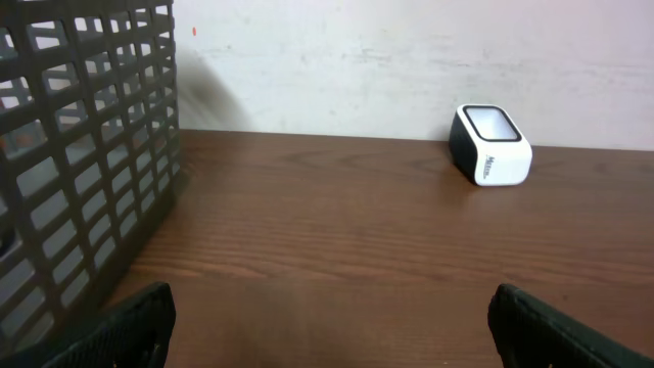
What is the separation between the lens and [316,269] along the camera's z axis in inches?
13.01

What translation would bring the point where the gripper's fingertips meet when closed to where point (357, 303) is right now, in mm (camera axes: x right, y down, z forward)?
(26, 73, 204)

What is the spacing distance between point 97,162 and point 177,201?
0.17 meters

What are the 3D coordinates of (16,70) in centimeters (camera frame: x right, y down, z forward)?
(-16.1, -5.9, 17.0)

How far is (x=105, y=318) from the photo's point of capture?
0.238ft

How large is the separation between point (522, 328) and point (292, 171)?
0.43 m

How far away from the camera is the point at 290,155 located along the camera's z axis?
1.771ft

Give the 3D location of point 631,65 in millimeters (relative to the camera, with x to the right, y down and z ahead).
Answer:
(518, -204, 565)

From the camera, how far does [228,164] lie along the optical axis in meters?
0.50

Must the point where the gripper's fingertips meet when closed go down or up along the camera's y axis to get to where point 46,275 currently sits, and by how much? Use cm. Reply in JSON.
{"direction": "down", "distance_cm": 2.5}

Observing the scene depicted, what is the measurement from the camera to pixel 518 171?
487mm

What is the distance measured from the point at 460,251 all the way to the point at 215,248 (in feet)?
0.87

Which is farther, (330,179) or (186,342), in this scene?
(330,179)

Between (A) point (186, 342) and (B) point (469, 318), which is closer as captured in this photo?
(A) point (186, 342)

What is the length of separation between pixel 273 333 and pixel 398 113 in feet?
1.48

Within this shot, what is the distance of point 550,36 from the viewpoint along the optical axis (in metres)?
0.54

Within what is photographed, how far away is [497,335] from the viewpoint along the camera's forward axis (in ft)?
0.30

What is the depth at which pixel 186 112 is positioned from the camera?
1.943 ft

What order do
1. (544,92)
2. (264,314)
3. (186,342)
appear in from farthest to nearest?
(544,92), (264,314), (186,342)

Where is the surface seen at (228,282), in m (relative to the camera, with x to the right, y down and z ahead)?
(-0.095, 0.092, 0.310)

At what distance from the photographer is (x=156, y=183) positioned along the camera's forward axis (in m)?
0.36

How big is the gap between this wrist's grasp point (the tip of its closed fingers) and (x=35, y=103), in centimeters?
20.2

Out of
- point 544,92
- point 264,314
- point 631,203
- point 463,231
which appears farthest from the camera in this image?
point 544,92

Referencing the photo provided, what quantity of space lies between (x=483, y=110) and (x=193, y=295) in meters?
0.48

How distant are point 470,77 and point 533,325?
0.57m

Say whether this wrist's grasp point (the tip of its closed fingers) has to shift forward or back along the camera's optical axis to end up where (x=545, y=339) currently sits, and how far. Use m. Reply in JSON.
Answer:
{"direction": "back", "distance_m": 0.023}

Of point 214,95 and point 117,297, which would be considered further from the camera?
point 214,95
